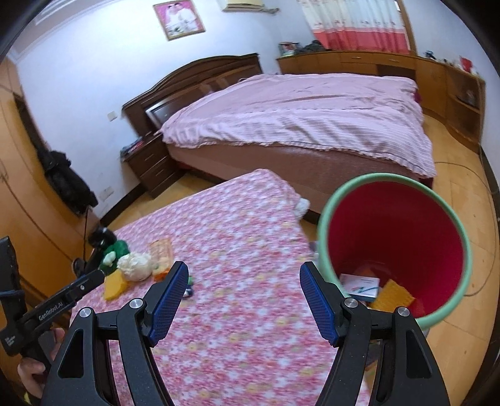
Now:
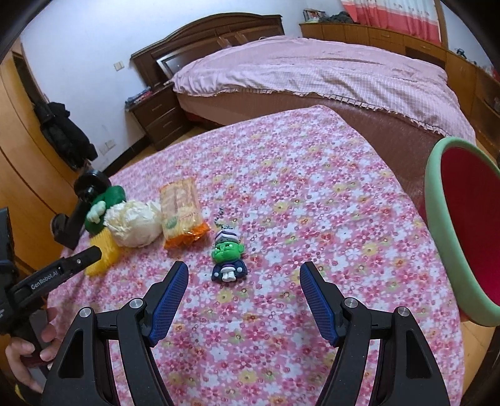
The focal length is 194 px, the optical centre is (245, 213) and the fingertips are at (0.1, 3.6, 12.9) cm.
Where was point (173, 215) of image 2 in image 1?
[157, 262]
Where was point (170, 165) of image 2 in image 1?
[156, 226]
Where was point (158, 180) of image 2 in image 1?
[149, 238]
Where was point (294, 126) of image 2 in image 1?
[235, 193]
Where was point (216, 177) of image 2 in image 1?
[183, 237]
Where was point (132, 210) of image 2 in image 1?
[134, 259]
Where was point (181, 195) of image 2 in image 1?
[161, 250]
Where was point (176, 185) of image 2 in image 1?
[159, 243]
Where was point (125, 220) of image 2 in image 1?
[130, 265]
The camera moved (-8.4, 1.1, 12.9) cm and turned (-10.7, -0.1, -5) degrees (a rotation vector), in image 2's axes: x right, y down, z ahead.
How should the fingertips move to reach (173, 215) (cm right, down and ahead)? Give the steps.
Same point in image 1: (157, 262)
Lens distortion: too large to triangulate
Depth by eye ≈ 18.2 cm
Right of the camera ≈ -7.1 cm
Down from the camera ≈ 0.2 cm
From the fingertips = (right, down, depth) − fingertips = (-7.1, 0.2, 18.2) − (0.1, 3.6, 12.9) = (-7.2, -3.4, 5.3) cm
Between the fingers? no
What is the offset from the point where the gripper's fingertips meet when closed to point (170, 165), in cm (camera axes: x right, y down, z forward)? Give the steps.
Same point in image 1: (156, 226)
Lens distortion: too large to triangulate
Depth by eye ≈ 28.2 cm
Right of the camera ≈ -11.9 cm
Down from the camera ≈ -7.6 cm
From the fingertips = (right, down, depth) − fingertips = (-11.9, -7.6, 28.2) − (0.1, 3.6, 12.9) = (-12.0, -11.2, 15.3) cm
Between the fingers? no
